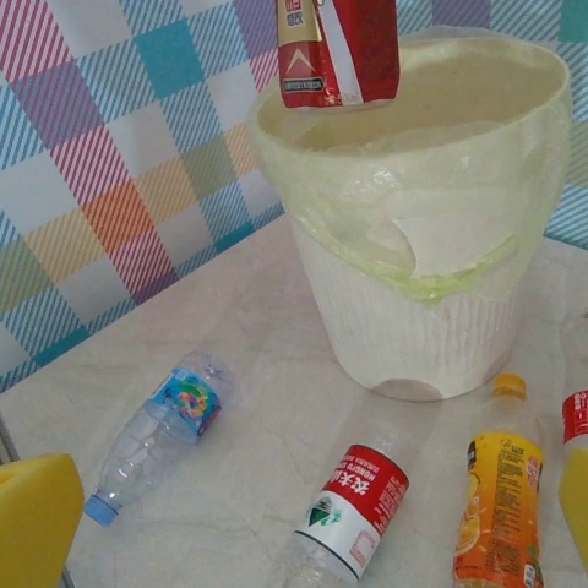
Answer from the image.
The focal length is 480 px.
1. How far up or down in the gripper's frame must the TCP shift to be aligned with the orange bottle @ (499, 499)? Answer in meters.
It's 0.232 m down in the gripper's frame.
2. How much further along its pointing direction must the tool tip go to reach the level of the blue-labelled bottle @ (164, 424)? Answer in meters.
0.317 m along the approach axis.
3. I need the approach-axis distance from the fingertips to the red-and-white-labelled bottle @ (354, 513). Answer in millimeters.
Around 199 mm forward.
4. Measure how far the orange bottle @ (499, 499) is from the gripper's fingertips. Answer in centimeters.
It's 33.4 cm.
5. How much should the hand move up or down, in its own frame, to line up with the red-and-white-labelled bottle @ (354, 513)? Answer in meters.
Shift 0.253 m down.
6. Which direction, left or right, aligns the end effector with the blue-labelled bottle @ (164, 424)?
Pretty sure it's left.
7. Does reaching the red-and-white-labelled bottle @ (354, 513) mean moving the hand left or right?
Right.
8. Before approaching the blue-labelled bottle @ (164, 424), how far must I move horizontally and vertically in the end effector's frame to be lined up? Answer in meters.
Go 0.154 m left and 0.265 m down.
